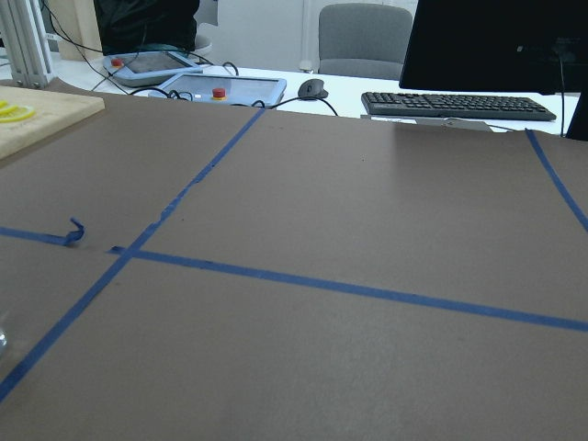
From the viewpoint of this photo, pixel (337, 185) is 47.4 centimetres away.
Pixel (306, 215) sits 41.6 centimetres from the camera.
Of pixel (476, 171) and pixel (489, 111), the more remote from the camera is pixel (489, 111).
